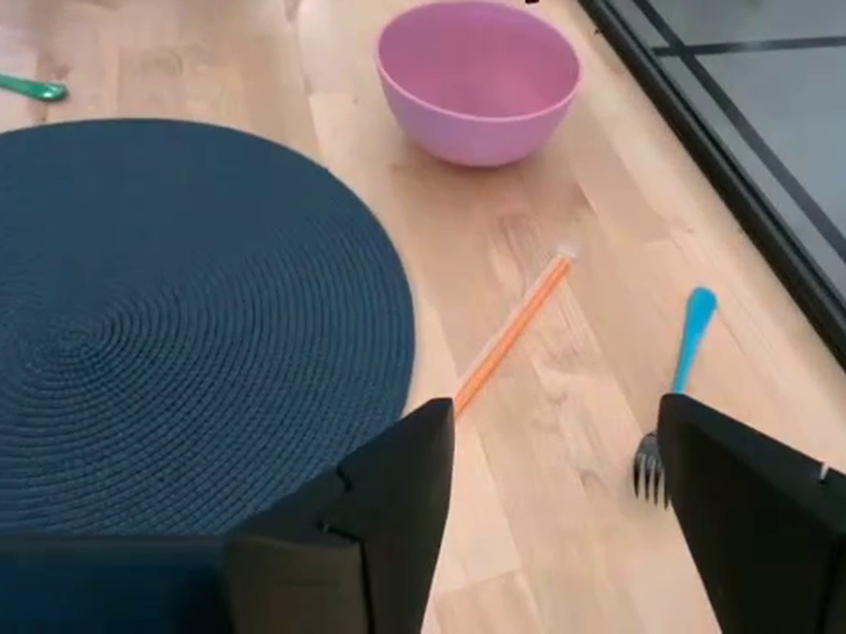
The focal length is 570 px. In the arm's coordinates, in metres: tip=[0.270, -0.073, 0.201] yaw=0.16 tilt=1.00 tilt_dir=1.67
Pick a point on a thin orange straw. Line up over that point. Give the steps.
Thin orange straw: at (512, 331)
Where the gripper would land: (479, 610)
Offset right in the image ≈ 0.016 m
Offset up in the image ≈ 0.163 m
Image right, in the arm's axes = (cos(yaw), sin(yaw)) = (cos(0.16), sin(0.16)) = (0.987, 0.159)
Image up, in the arm's axes = (-sin(yaw), cos(yaw)) = (-0.159, 0.987)
Move = offset right × image right + offset up × image up = 0.016 × (0.987, 0.159) + 0.163 × (-0.159, 0.987) = (-0.010, 0.163) m
Target = tip + move = (0.270, -0.073) + (-0.010, 0.163) = (0.260, 0.090) m
Distance to move = √((-0.010)² + 0.163²) = 0.163 m
Lined up already (within 0.02 m)? 0.163 ≥ 0.02, so no
